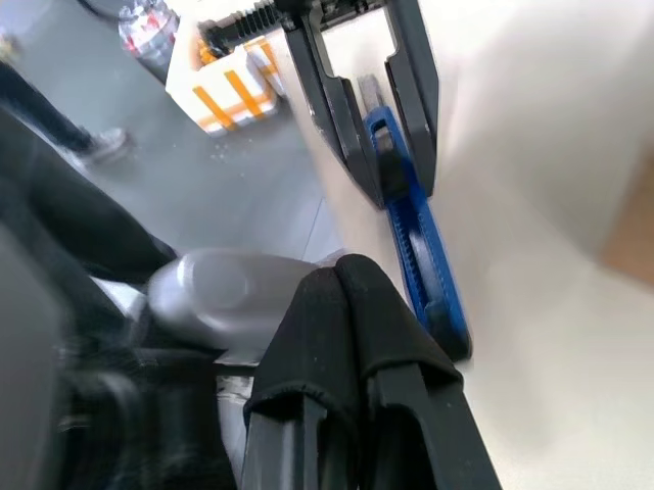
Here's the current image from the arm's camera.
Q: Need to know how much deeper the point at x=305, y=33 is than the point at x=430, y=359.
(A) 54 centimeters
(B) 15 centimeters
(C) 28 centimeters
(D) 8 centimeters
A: D
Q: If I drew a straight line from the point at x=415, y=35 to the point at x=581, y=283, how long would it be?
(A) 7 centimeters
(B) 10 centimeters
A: B
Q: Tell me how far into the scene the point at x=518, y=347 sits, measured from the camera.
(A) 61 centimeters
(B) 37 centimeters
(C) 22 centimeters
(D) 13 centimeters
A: D
